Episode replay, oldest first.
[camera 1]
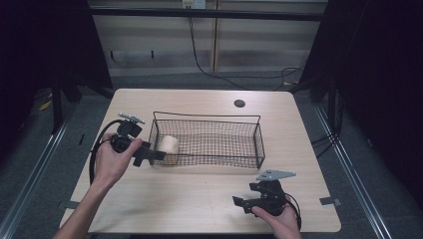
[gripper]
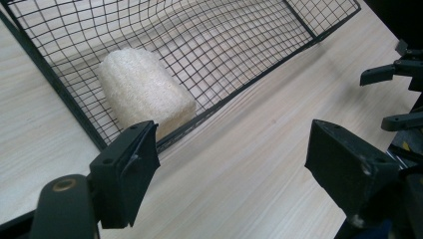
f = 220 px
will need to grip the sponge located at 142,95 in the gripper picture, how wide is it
58 mm
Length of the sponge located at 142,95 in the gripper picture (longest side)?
84 mm
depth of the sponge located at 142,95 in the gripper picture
169 mm
